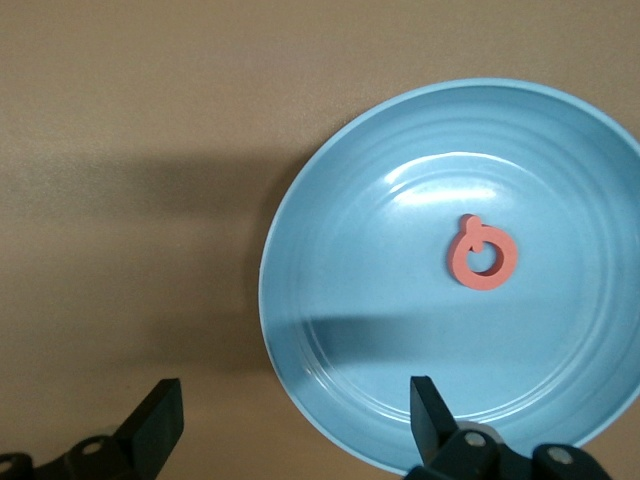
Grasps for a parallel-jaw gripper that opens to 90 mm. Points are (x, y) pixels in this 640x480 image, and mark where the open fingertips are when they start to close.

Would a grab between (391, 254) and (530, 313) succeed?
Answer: No

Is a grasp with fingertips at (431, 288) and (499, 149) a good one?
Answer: No

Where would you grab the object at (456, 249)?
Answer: [[450, 301], [508, 208]]

